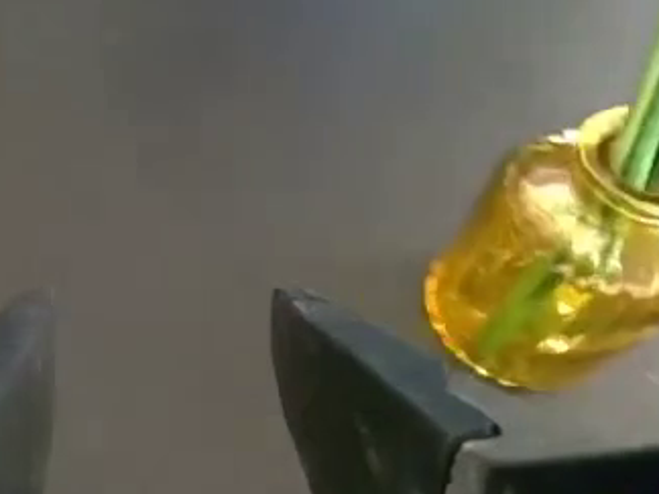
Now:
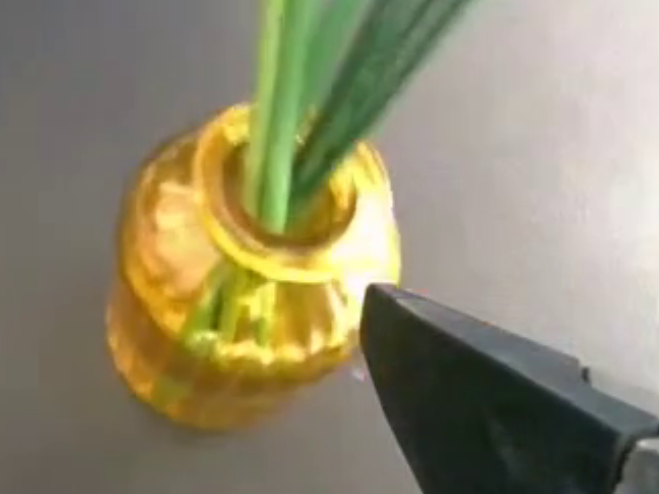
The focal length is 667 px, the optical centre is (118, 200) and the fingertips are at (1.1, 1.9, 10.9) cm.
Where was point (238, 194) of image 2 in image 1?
[608, 166]
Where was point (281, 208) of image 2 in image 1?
[643, 178]
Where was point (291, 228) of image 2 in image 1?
[652, 190]
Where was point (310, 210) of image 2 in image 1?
out of view
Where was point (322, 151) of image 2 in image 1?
out of view
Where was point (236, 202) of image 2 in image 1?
[607, 170]
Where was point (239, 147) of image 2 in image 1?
[610, 136]
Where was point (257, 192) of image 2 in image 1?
[624, 164]
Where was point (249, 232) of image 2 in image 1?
[618, 189]
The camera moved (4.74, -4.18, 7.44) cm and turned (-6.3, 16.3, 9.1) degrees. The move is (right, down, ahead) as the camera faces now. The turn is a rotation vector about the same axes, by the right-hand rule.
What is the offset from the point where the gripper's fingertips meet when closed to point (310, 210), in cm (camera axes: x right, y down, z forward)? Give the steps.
Same point in image 1: out of view, so can't triangulate
Depth by eye ≈ 12.9 cm
Right of the camera = (x − centre x) × depth ÷ focal length = (310 − 118) × 12.9 ÷ 667 = 3.7 cm
Down from the camera = (y − centre y) × depth ÷ focal length = (210 − 200) × 12.9 ÷ 667 = 0.2 cm
From the fingertips = (right, down, depth) − fingertips = (3.7, 0.2, 12.9) − (1.1, 1.9, 10.9) = (2.6, -1.7, 2.0) cm
Between the fingers? no
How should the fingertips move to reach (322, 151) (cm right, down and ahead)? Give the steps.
Same point in image 1: out of view, so can't triangulate
Depth by eye ≈ 12.1 cm
Right of the camera = (x − centre x) × depth ÷ focal length = (322 − 118) × 12.1 ÷ 667 = 3.7 cm
Down from the camera = (y − centre y) × depth ÷ focal length = (151 − 200) × 12.1 ÷ 667 = -0.9 cm
From the fingertips = (right, down, depth) − fingertips = (3.7, -0.9, 12.1) − (1.1, 1.9, 10.9) = (2.6, -2.8, 1.2) cm
Between the fingers? no
